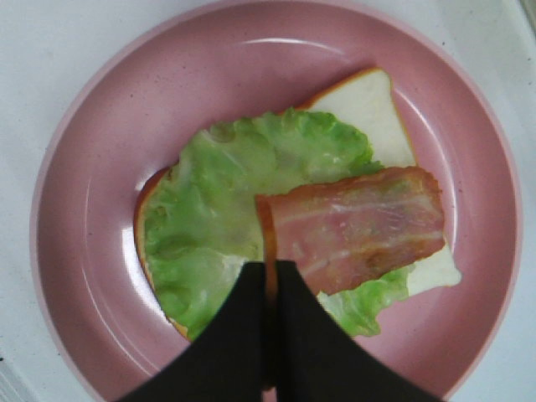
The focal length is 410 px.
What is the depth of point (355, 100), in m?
0.181
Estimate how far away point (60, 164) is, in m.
0.169
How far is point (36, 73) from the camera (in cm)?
18.7
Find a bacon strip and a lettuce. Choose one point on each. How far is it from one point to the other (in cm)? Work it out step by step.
Bacon strip: at (360, 227), depth ≈ 16.2 cm
Lettuce: at (210, 210), depth ≈ 16.5 cm
Gap in the image plane ≈ 6.0 cm
Depth gap = 16.5 - 16.2 = 0.3 cm
Straight-line distance = sqrt(gap in the image plane^2 + depth gap^2) = sqrt(6.0^2 + 0.3^2) = 6.0 cm
